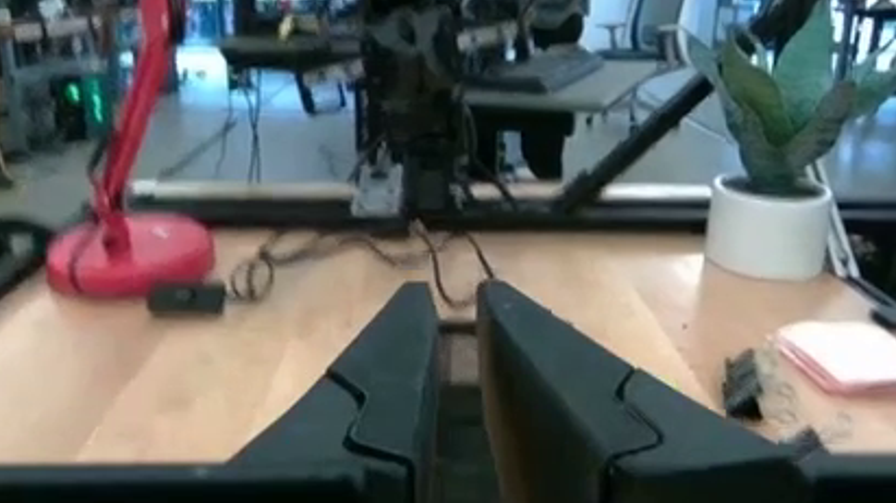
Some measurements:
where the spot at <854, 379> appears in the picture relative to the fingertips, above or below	below
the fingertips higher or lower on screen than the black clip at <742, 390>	higher
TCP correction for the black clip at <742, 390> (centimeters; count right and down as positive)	(21.2, 21.5)
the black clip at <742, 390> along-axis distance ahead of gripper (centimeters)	26.9
